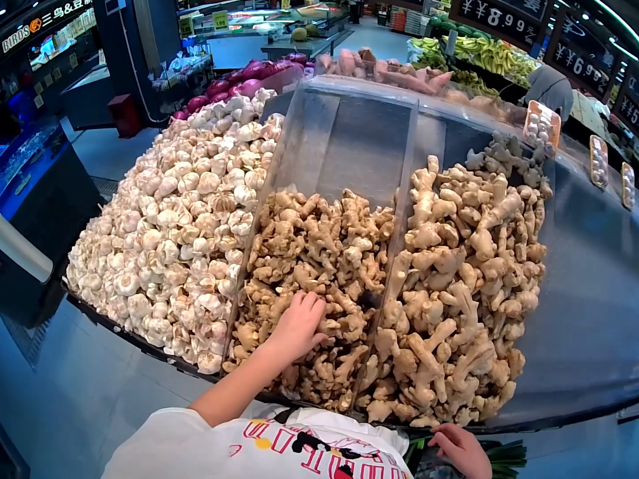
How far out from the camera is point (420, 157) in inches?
23.98

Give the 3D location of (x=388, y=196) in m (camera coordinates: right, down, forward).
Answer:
(0.163, -0.103, 0.627)

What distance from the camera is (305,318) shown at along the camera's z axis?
460 millimetres

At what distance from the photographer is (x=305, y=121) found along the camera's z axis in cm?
65.2

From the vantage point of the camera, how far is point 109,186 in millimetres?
2179

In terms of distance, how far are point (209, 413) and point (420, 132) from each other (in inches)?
29.97

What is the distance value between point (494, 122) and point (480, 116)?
0.047m

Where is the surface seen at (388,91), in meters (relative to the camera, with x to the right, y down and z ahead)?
(0.193, -0.418, 0.669)

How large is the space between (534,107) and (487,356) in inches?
30.12

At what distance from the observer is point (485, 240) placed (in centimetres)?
49.1

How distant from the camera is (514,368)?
1.478 feet

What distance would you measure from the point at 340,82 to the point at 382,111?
16.2cm

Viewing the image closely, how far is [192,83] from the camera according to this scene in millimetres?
2663

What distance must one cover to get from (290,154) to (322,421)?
1.964 feet

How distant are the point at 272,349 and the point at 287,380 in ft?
0.531

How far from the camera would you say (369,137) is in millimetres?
644

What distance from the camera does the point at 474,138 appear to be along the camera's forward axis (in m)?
0.603

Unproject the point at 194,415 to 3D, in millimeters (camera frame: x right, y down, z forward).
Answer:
(-197, 273, 327)
